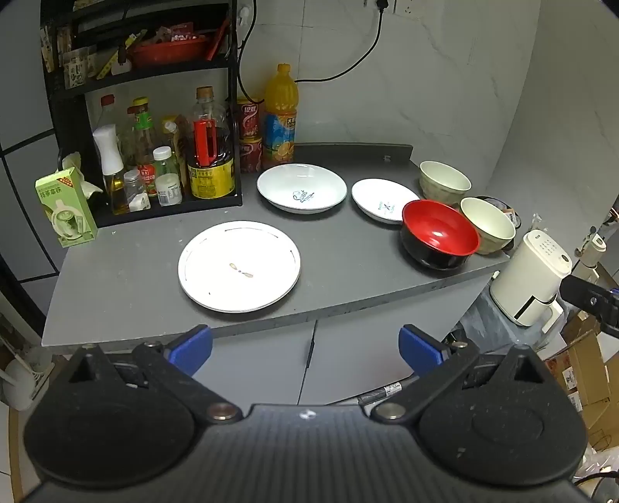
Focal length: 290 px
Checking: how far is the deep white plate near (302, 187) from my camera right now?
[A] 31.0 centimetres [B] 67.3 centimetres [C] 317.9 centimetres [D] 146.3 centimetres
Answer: [B] 67.3 centimetres
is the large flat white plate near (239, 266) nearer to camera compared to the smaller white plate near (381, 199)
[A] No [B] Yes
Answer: [B] Yes
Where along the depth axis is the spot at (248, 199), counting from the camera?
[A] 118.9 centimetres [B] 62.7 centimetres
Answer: [B] 62.7 centimetres
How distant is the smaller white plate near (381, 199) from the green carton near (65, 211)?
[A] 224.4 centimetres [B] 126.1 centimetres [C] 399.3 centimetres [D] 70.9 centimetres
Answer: [D] 70.9 centimetres
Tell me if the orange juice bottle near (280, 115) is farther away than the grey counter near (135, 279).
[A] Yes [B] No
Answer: [A] Yes
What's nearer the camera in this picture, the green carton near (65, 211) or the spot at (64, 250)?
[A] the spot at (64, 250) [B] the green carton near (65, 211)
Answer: [B] the green carton near (65, 211)
